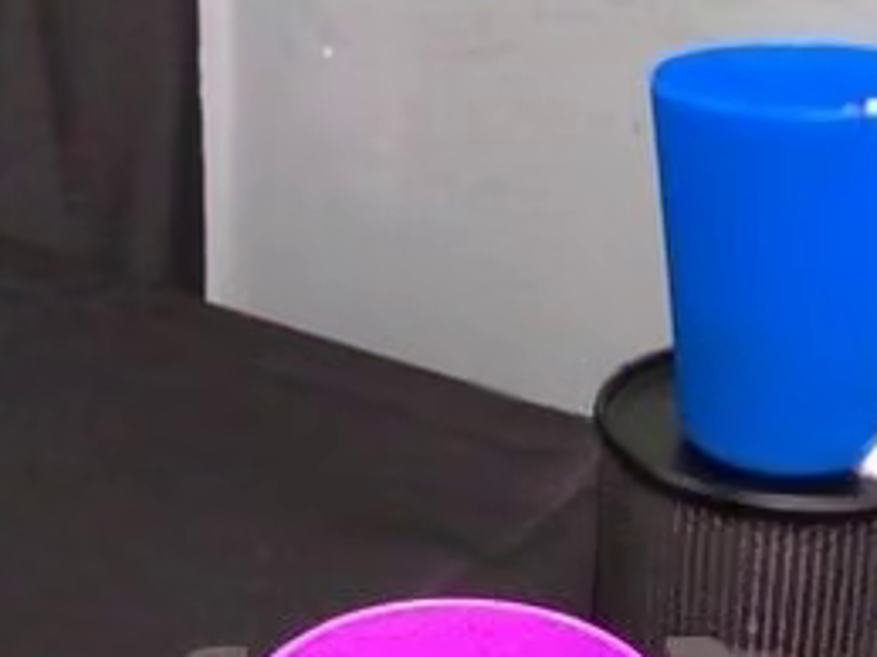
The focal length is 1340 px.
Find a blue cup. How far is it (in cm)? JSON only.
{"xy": [807, 157], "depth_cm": 24.7}
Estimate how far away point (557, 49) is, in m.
0.85
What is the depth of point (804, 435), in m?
0.28
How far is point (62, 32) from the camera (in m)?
0.96
